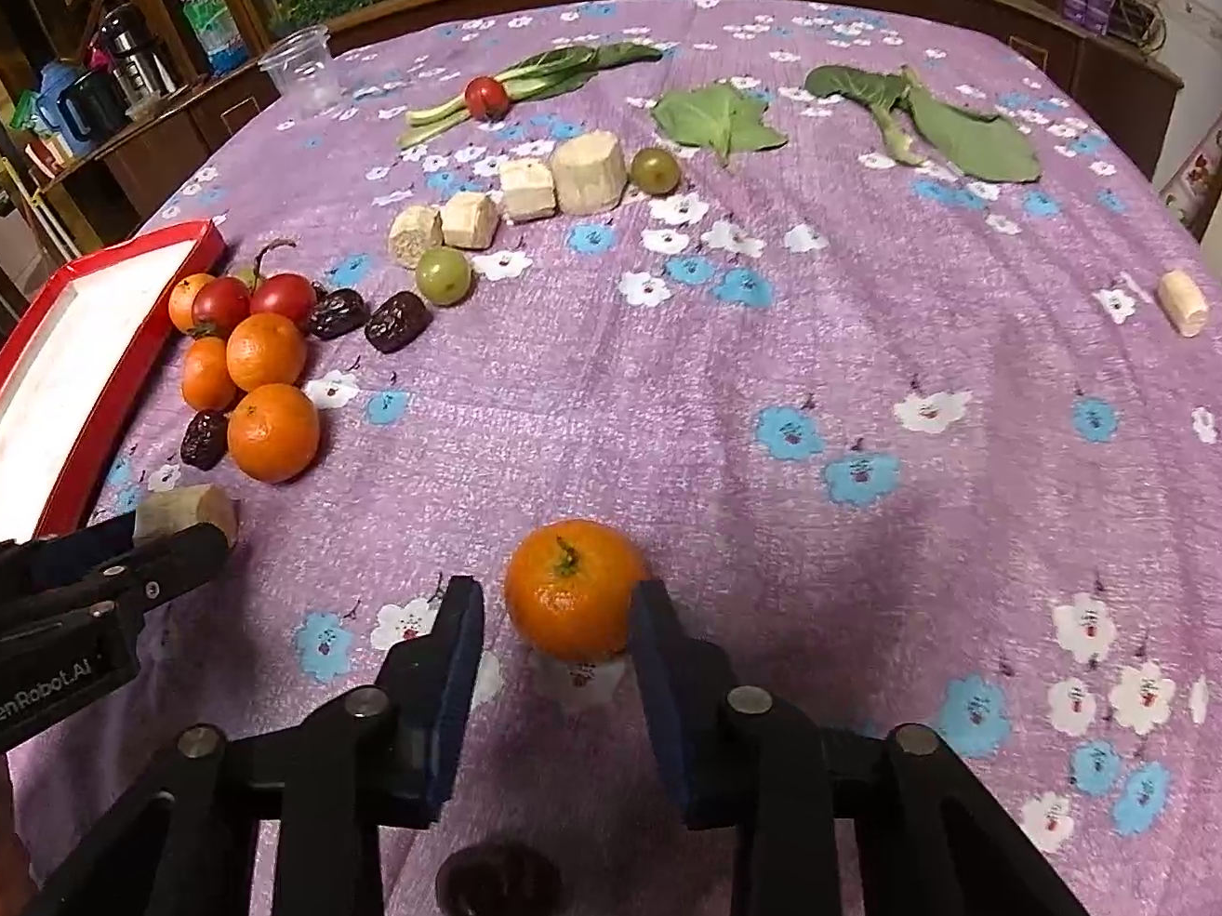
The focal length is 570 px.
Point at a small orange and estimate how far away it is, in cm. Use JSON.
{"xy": [574, 589], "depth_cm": 12.7}
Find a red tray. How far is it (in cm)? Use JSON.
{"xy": [101, 403], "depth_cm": 22.1}
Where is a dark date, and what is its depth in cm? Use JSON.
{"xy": [497, 877], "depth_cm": 9.8}
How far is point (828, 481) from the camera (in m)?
0.157
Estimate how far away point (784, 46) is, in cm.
37.6
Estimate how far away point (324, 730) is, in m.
0.070
